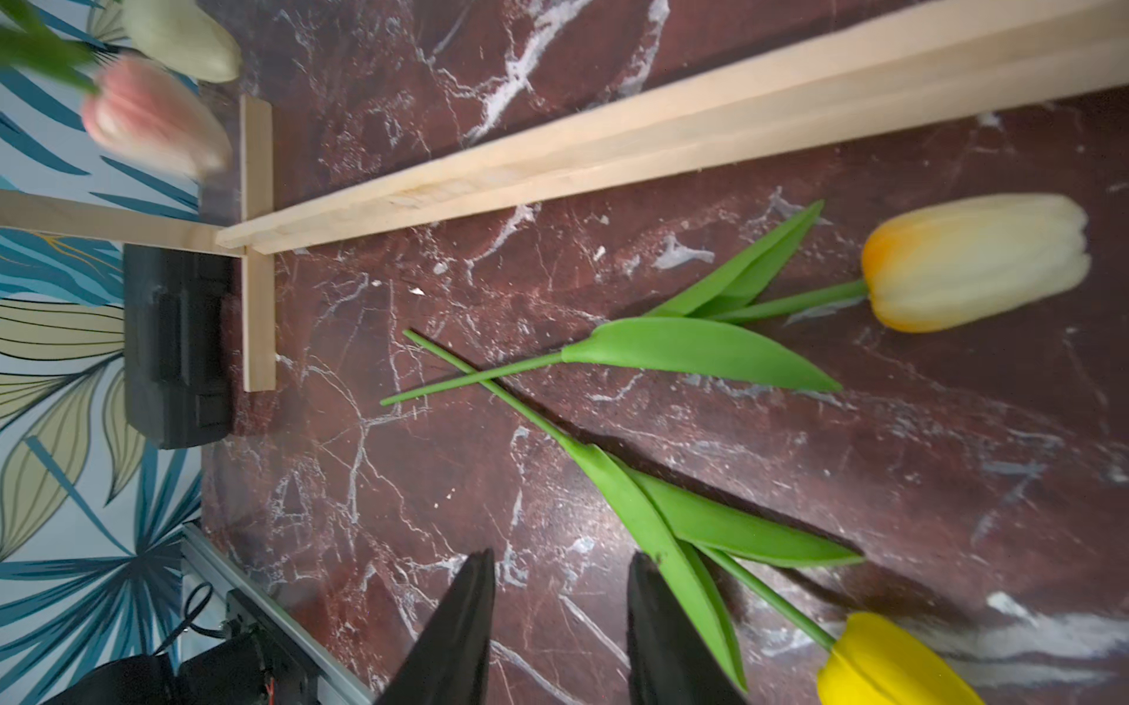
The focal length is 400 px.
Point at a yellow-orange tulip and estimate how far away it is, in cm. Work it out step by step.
Pixel: (962, 260)
Edge pixels: (962, 200), (993, 314)
Apparent size = √((993 − 962)² + (314 − 200)²) = 118 px
Real size ≈ 3.0 cm
Depth = focal length × real size ÷ apparent size = 400 × 3.0 ÷ 118 = 10.2 cm
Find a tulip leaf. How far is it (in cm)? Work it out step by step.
Pixel: (691, 346)
Edge pixels: (700, 373), (706, 320)
Apparent size = √((706 − 700)² + (373 − 320)²) = 53 px
Real size ≈ 1.9 cm
Depth = focal length × real size ÷ apparent size = 400 × 1.9 ÷ 53 = 14.3 cm
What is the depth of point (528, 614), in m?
0.227
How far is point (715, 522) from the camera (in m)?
0.159
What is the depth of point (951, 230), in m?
0.106
